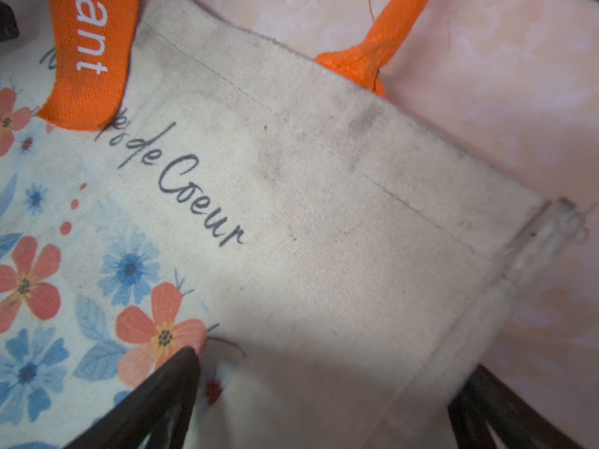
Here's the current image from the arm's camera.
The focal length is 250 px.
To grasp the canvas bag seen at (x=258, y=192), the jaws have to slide left.
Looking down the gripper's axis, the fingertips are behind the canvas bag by 3.5 centimeters.
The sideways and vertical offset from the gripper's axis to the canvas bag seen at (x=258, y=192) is 2.6 centimeters to the left and 4.9 centimeters up.
